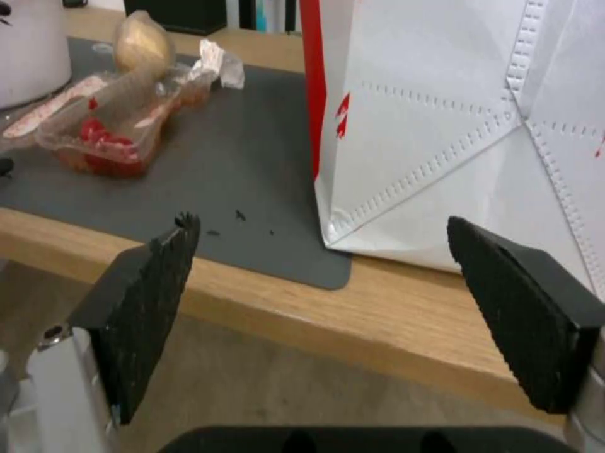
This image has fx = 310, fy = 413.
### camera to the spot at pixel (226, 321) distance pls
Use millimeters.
The depth is 219 millimeters.

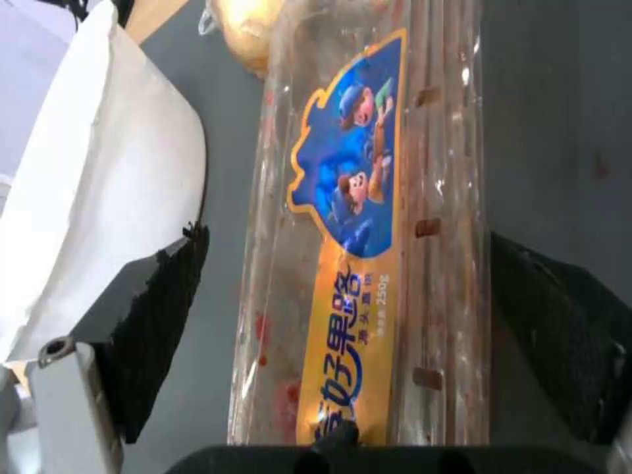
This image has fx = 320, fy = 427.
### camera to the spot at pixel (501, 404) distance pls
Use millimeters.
The depth is 114 millimeters.

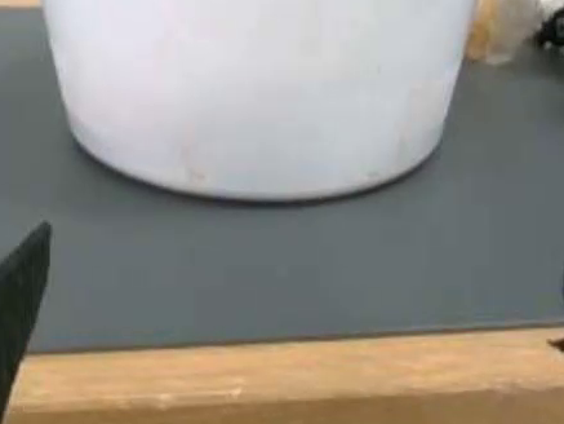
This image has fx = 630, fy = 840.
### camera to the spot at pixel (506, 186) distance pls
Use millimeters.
The depth is 282 millimeters.

